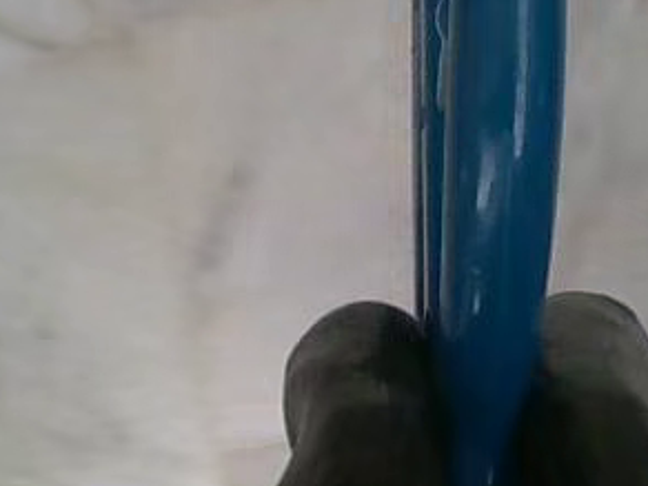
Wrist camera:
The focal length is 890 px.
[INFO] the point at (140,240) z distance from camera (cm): 66
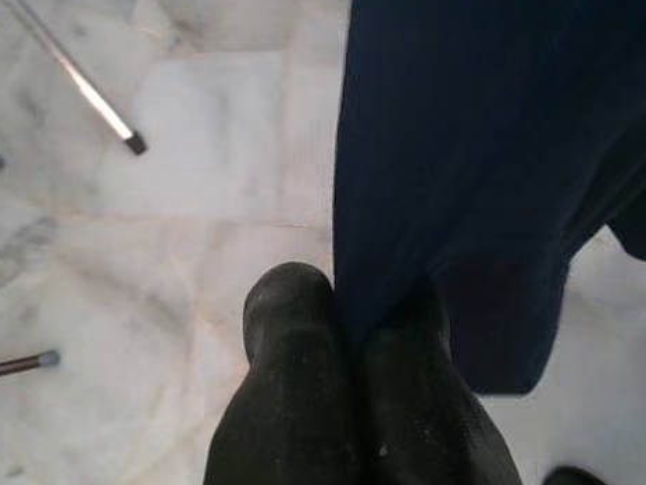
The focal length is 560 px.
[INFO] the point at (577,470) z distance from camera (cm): 61
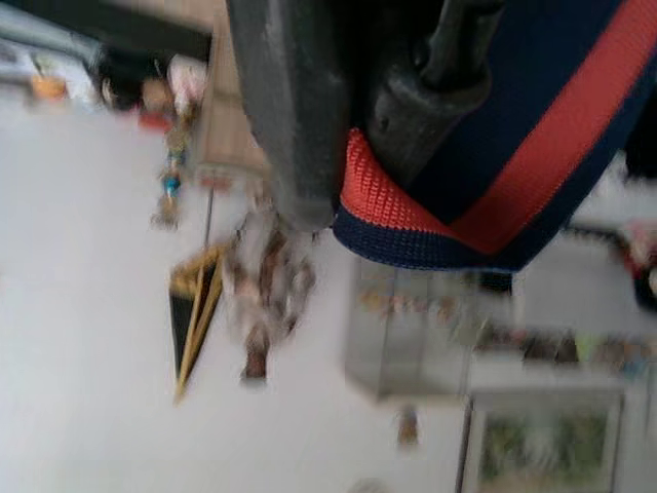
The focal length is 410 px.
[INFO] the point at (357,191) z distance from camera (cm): 7
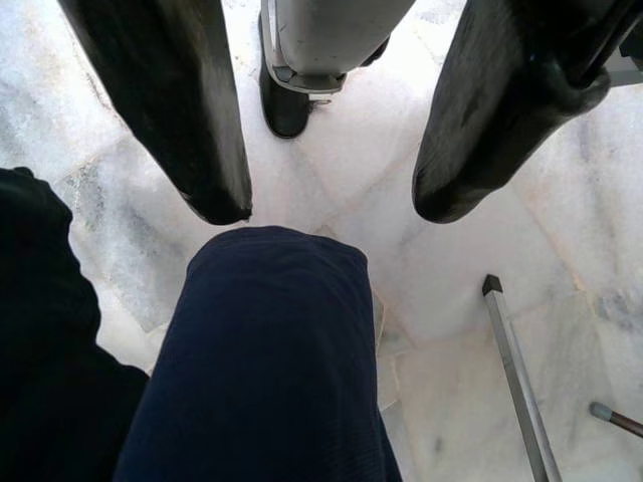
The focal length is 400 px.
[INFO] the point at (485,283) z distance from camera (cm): 65
